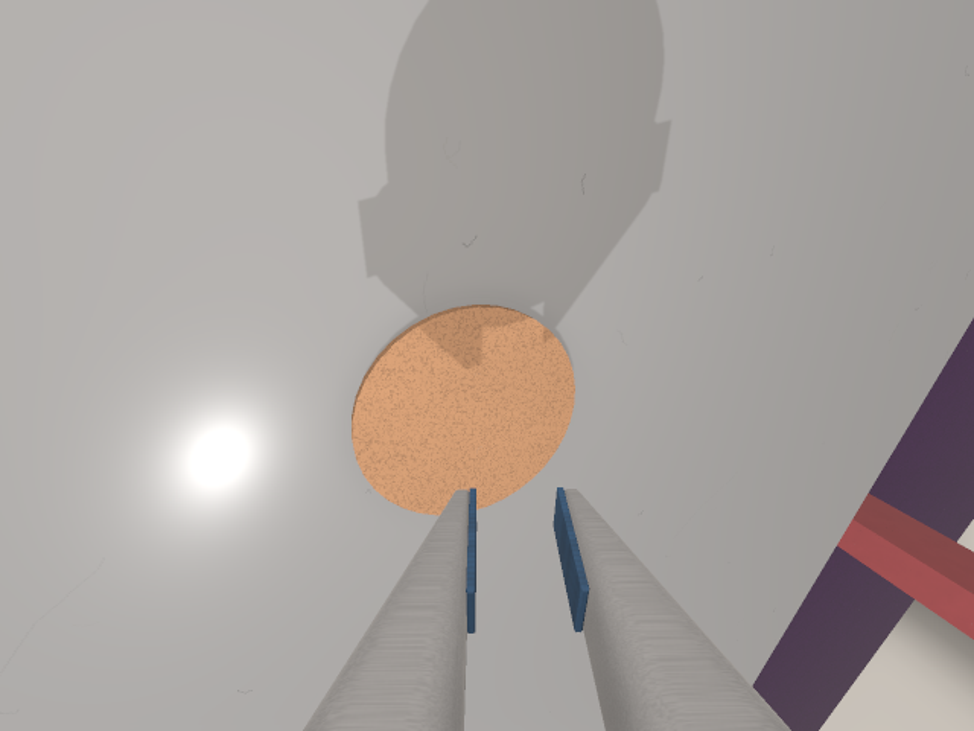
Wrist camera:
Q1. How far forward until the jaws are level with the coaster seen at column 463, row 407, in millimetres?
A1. approximately 50 mm

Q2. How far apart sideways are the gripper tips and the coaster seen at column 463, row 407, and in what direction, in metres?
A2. left: 0.018 m

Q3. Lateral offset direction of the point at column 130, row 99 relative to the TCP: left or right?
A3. left

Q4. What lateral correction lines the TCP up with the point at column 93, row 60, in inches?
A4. left: 4.0 in

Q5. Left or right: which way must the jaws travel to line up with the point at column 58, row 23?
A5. left

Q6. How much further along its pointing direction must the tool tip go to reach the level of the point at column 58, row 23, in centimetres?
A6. approximately 2.5 cm

